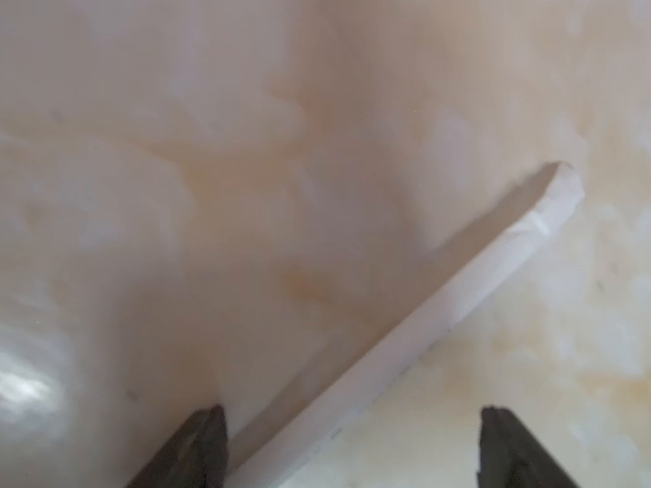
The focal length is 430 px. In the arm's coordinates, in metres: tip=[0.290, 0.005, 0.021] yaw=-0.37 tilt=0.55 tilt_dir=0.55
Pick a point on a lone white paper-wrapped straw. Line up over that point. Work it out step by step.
Lone white paper-wrapped straw: pixel (424, 336)
Going straight down, the gripper lands at: (332, 410)
Offset right in the picture ≈ 0.026 m
Offset up in the picture ≈ 0.014 m
Picture right, in the arm's axes = (cos(yaw), sin(yaw)) = (cos(-0.37), sin(-0.37)) = (0.932, -0.362)
Picture up, in the arm's axes = (-sin(yaw), cos(yaw)) = (0.362, 0.932)
Move = offset right · picture right + offset up · picture up = 0.026 · (0.932, -0.362) + 0.014 · (0.362, 0.932) = (0.029, 0.004) m
Target = tip + move = (0.290, 0.005) + (0.029, 0.004) = (0.319, 0.009) m
Distance to move = √(0.029² + 0.004²) = 0.029 m
Already lined up (within 0.02 m)? 0.029 ≥ 0.02, so no
